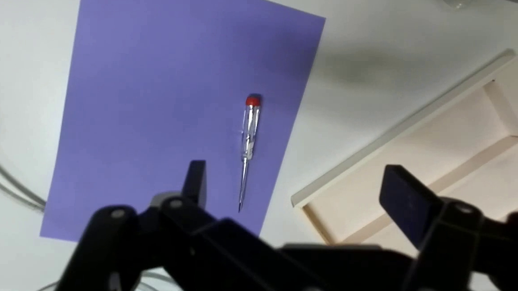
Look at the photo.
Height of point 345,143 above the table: 0.0 cm
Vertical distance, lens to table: 37.3 cm
